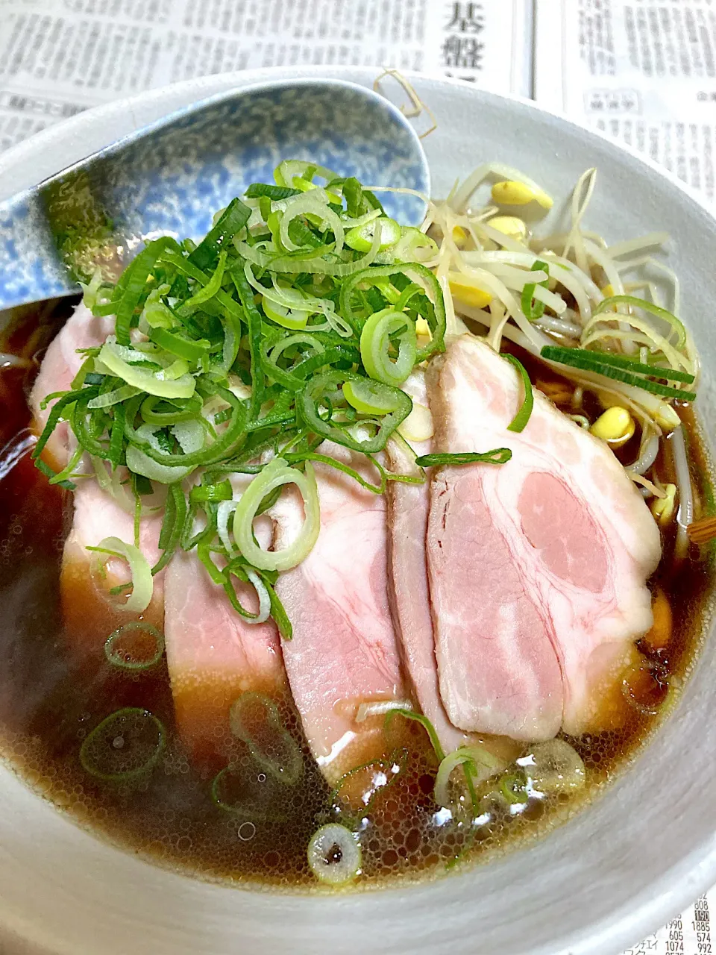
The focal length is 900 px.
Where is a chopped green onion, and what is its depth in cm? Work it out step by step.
Pixel: (612, 371)
Edges: (543, 348), (694, 398)
Span in pixels = sqrt((694 - 543)^2 + (398 - 348)^2) = 159 px
Actual span: about 3.8 cm
Depth = focal length * actual span / span in pixels = 900 * 3.8 / 159 = 21.5 cm
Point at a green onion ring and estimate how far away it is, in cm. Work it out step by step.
Pixel: (253, 504)
Edges: (265, 569), (287, 462)
Span in pixels = sqrt((287 - 265)^2 + (569 - 462)^2) = 109 px
Actual span: about 2.1 cm
Depth = focal length * actual span / span in pixels = 900 * 2.1 / 109 = 17.3 cm
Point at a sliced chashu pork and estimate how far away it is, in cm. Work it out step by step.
Pixel: (530, 559)
Edges: (481, 342), (559, 729)
Span in pixels = sqrt((559 - 481)^2 + (729 - 342)^2) = 395 px
Actual span: about 8.2 cm
Depth = focal length * actual span / span in pixels = 900 * 8.2 / 395 = 18.7 cm
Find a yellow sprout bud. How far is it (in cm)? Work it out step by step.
Pixel: (519, 194)
Edges: (493, 189), (551, 200)
Span in pixels = sqrt((551 - 493)^2 + (200 - 189)^2) = 59 px
Actual span: about 1.6 cm
Depth = focal length * actual span / span in pixels = 900 * 1.6 / 59 = 24.4 cm
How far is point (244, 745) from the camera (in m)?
0.187
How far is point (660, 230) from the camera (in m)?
0.223
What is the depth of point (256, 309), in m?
0.186
